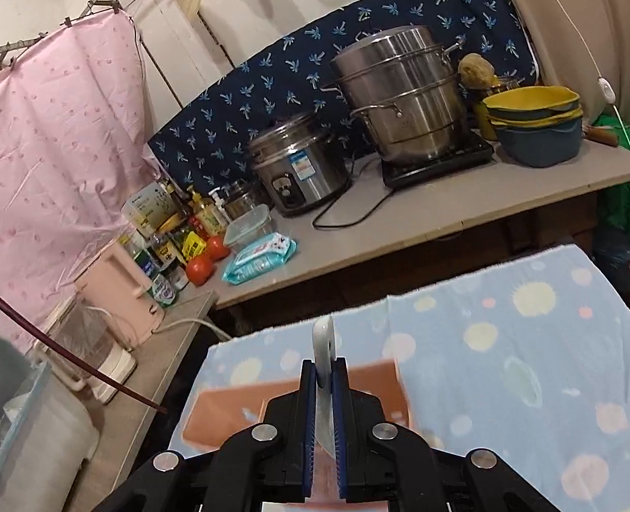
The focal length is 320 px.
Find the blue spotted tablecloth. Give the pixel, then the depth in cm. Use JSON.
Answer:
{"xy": [528, 357], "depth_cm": 28.0}

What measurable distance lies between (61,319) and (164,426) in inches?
13.28

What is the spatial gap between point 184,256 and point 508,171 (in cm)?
99.9

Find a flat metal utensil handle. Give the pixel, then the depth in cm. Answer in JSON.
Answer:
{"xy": [324, 352], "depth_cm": 10.9}

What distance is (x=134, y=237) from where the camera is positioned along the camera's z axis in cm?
103.1

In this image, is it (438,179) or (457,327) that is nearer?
(457,327)

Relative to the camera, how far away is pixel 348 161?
1124 mm

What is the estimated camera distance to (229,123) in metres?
1.080

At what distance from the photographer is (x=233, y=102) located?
1027 mm

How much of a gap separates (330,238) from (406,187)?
0.749ft

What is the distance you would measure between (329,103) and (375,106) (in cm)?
40.1

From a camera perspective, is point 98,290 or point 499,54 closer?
point 98,290

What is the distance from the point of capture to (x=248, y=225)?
86.9cm

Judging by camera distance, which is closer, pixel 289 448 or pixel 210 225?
pixel 289 448

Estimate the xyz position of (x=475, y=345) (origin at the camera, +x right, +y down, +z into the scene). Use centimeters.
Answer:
(19.1, 10.2, 33.2)

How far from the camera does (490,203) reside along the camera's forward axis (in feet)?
1.708

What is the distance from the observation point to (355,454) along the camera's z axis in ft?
0.208

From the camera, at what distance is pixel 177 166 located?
3.977 feet

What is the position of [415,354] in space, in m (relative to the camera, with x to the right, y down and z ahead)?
(0.125, 0.120, 0.367)
